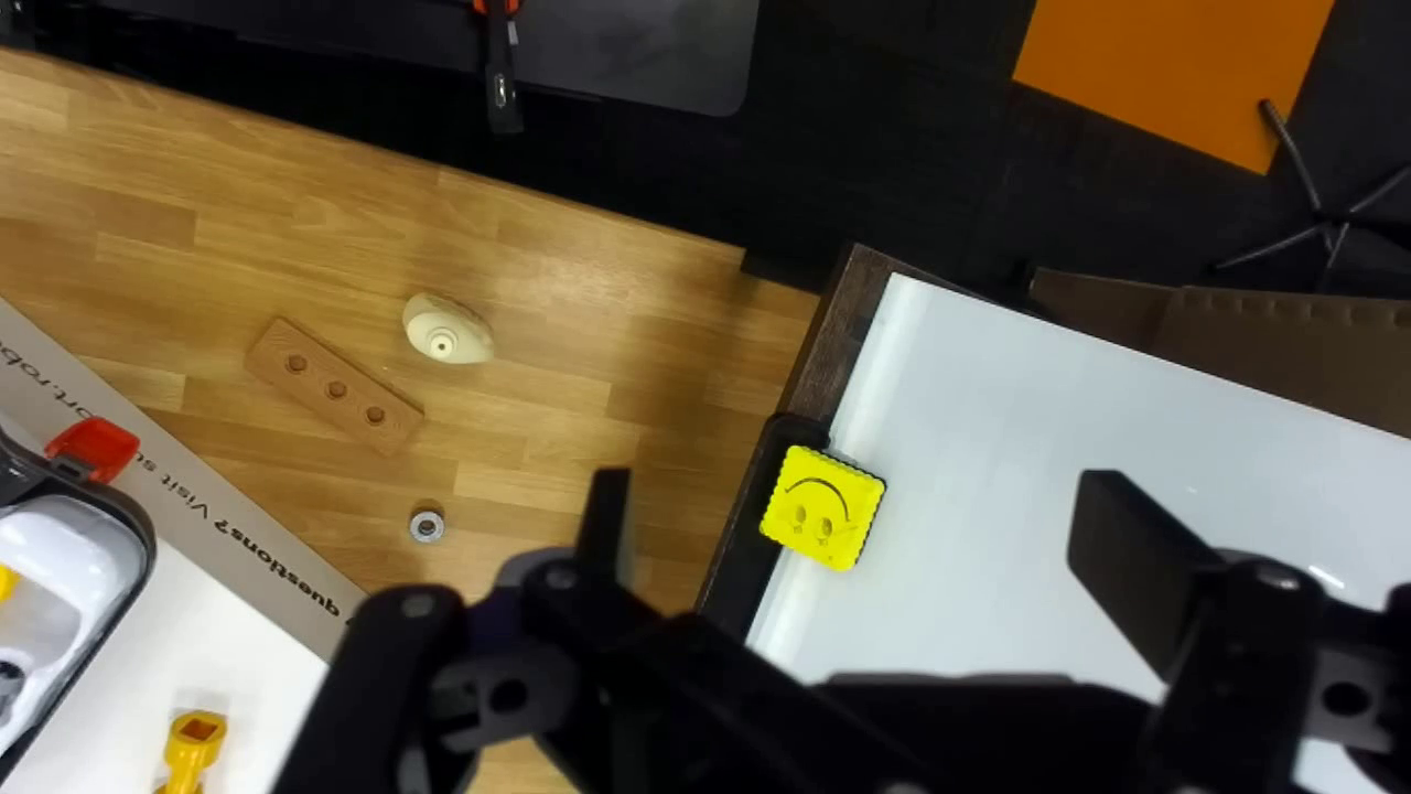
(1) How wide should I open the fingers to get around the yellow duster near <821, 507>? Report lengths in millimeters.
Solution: 53
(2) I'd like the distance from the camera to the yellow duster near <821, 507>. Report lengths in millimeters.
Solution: 413
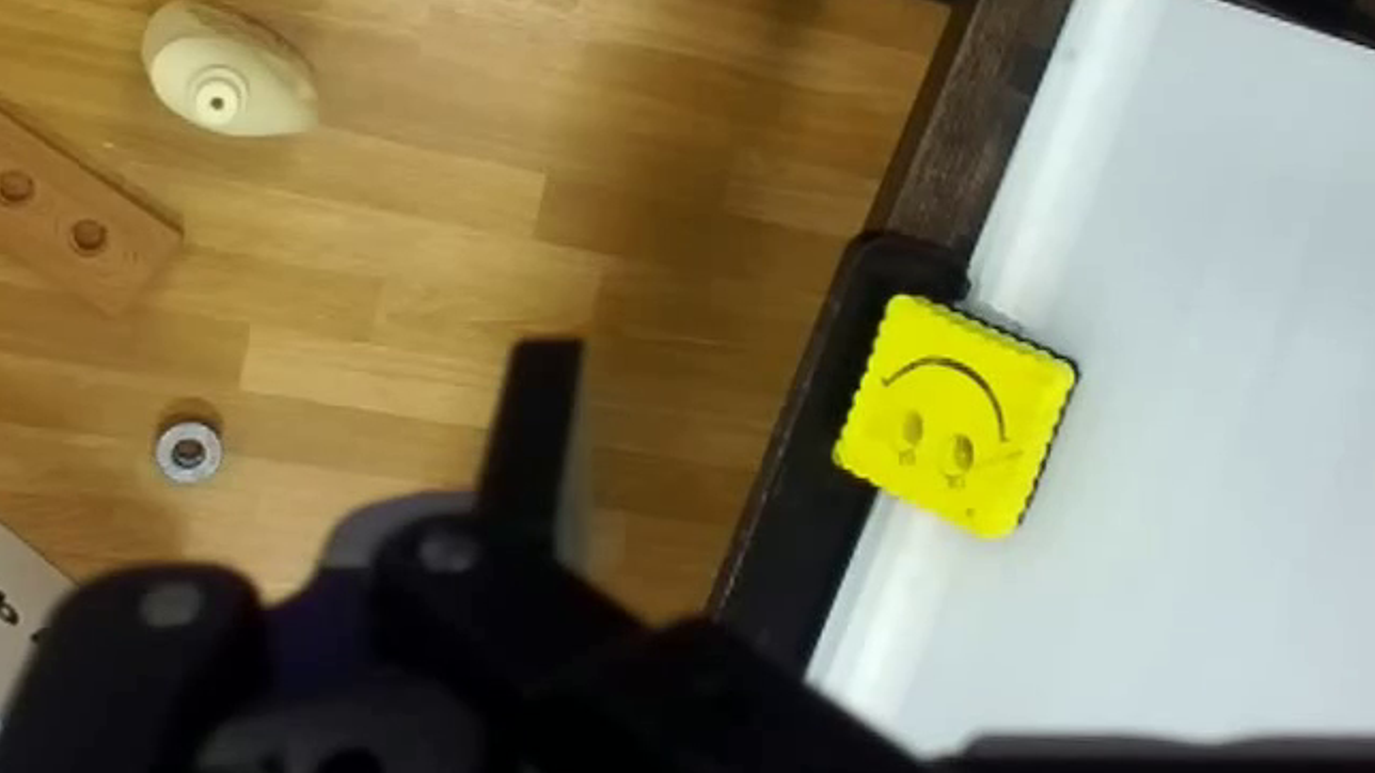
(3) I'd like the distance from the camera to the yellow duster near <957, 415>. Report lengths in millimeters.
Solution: 413
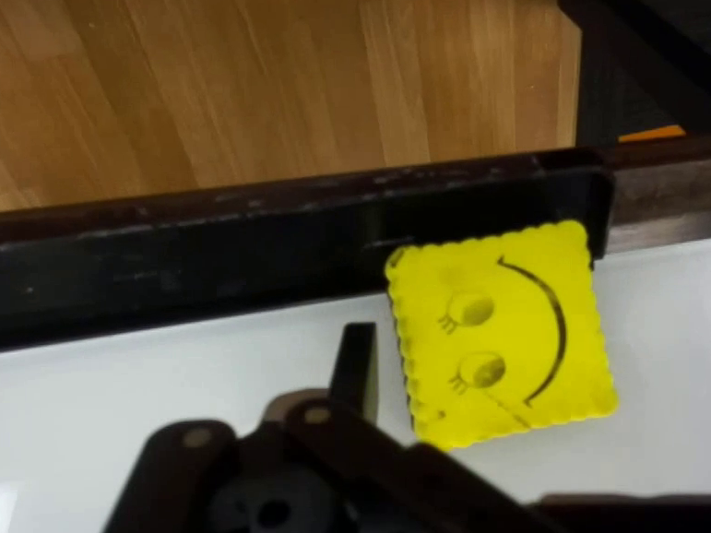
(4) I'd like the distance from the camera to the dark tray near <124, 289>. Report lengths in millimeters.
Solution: 175
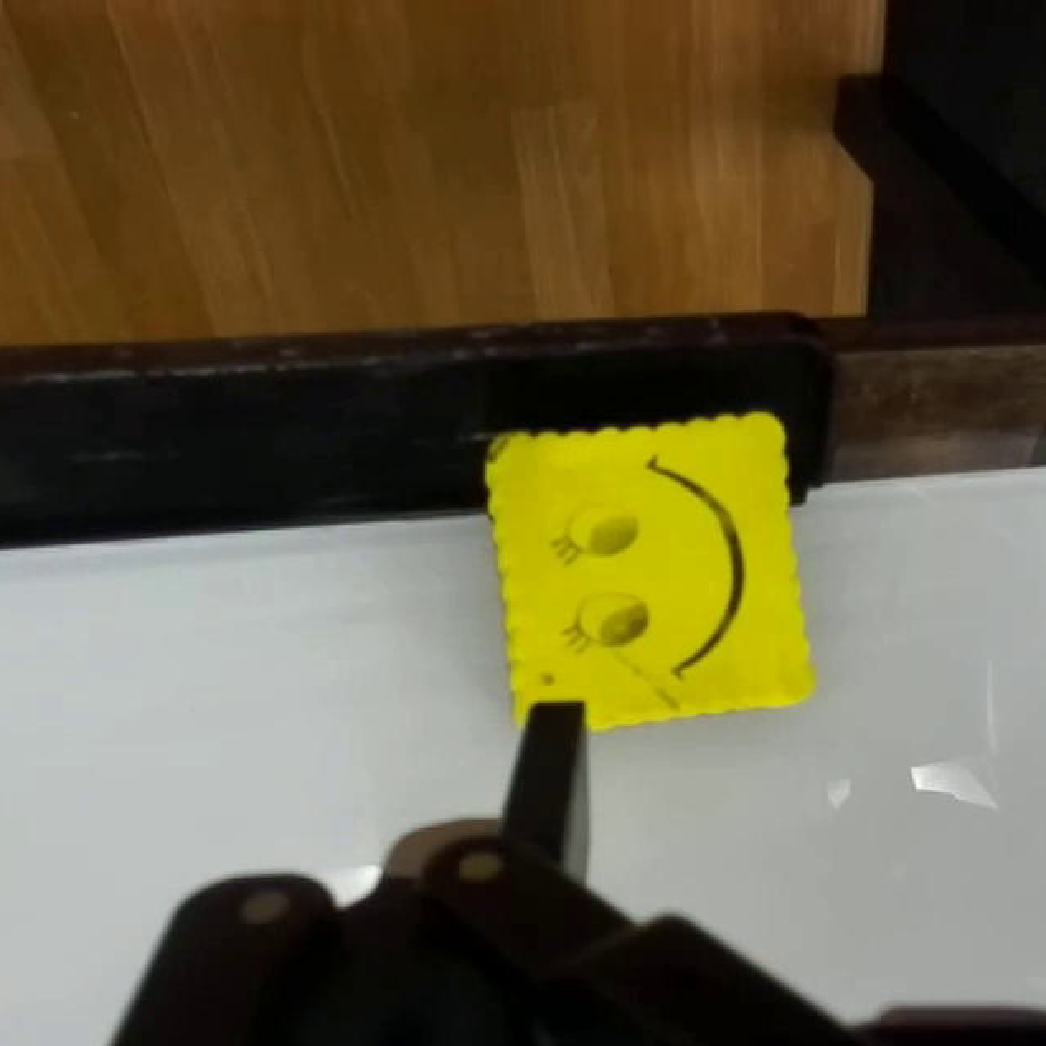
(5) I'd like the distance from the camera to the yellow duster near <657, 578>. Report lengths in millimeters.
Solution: 203
